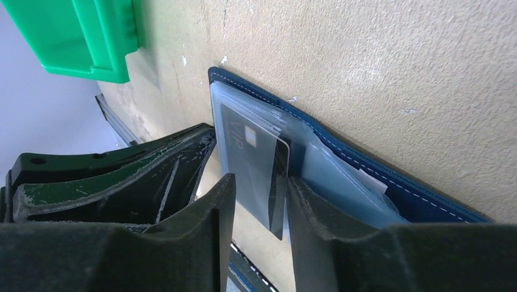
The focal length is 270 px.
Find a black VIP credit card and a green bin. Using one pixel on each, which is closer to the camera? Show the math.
Black VIP credit card: at (250, 142), depth ≈ 14.5 cm
Green bin: at (71, 44), depth ≈ 24.0 cm
Depths: 14.5 < 24.0
Closer: black VIP credit card
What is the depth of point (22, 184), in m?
0.146
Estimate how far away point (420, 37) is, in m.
0.077
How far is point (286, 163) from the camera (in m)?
0.130
